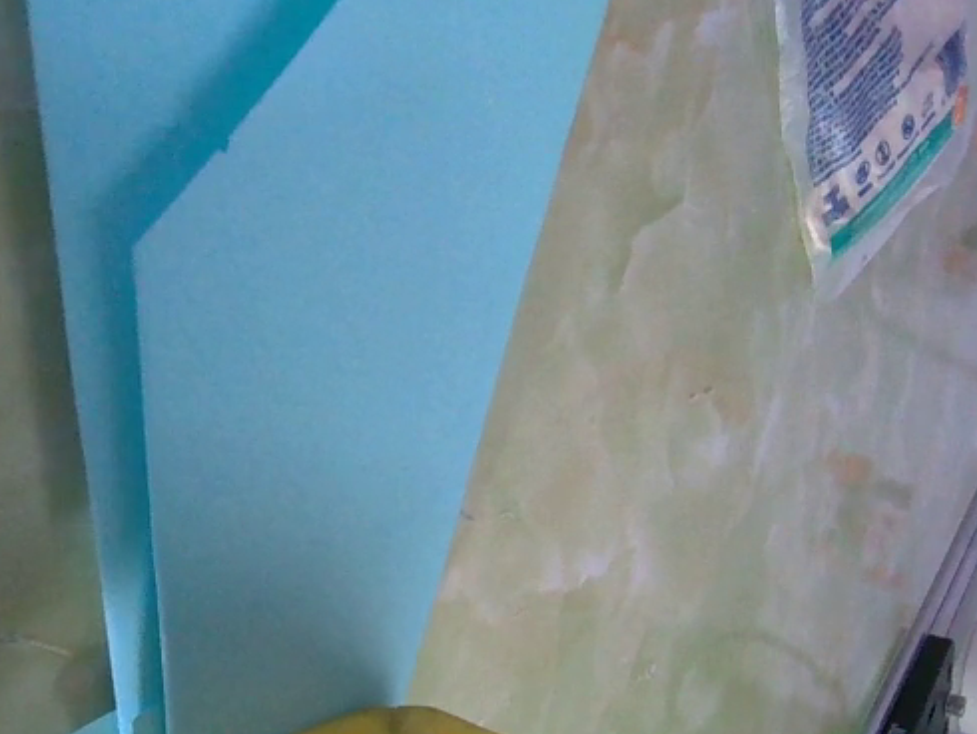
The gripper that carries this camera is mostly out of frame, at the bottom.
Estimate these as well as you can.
1. Should the end effector go left or right so it's aligned with the printed packet located at (874,118)?
right
2. Tell me whether the jaws would still fall short of the printed packet located at (874,118) once pushed 7cm along their axis. (Y/N)
Y.
3. Work out how far the folded teal paper located at (325,377) is from the camera's viewpoint. (Unit: centimeters)
8.1
4. what's the side-to-side gap from the fingers to the folded teal paper located at (325,377)
(Unit: centimeters)
left by 0.7
